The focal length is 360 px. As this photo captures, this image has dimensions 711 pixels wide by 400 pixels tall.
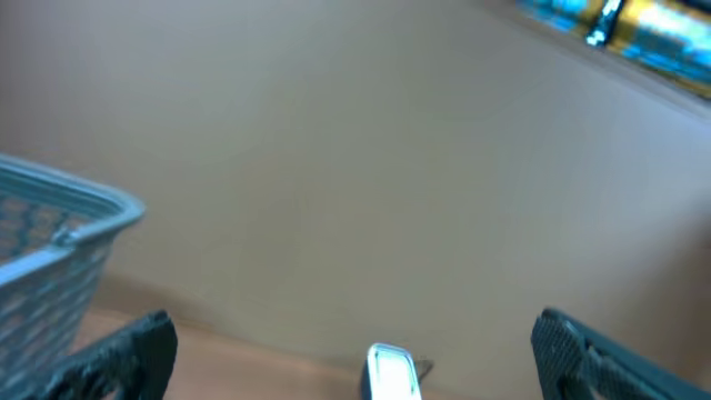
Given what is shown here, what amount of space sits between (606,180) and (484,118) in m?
0.302

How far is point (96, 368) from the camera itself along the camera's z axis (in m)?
0.067

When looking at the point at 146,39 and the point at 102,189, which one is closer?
the point at 102,189

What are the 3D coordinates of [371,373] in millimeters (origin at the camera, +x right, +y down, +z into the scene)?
(27, 298, 619)

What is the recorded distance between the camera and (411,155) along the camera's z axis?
67.7 cm

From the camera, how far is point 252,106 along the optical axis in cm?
62.5

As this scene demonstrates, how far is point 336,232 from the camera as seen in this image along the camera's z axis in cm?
68.6

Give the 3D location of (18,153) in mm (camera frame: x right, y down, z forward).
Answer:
(-558, -78, 589)

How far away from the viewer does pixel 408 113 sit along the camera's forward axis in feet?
2.174

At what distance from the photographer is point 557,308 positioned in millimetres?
784

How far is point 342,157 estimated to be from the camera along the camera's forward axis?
2.171ft

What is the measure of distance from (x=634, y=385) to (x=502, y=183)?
0.697 metres

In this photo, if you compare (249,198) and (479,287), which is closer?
(249,198)

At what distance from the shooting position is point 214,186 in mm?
642

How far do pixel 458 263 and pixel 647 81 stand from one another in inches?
20.36

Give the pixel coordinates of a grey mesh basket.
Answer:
[46, 256]

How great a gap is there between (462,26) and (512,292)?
541 mm

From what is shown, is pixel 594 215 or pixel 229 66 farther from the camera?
pixel 594 215
